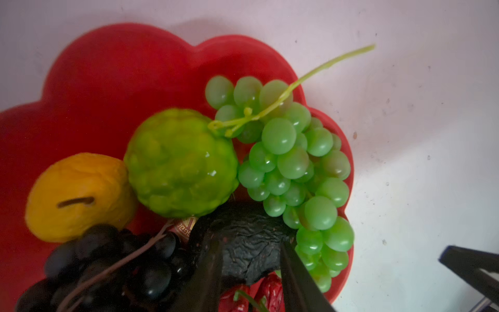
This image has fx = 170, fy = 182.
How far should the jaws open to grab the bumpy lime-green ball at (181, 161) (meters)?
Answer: Close to 0.061 m.
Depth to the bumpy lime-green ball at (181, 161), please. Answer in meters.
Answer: Somewhere near 0.092 m.
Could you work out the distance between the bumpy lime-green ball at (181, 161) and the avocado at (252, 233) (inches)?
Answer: Best guess: 2.8 in.
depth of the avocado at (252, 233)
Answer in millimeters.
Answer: The camera is 124 mm from the avocado at (252, 233).
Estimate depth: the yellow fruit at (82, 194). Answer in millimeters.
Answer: Maybe 89 mm.
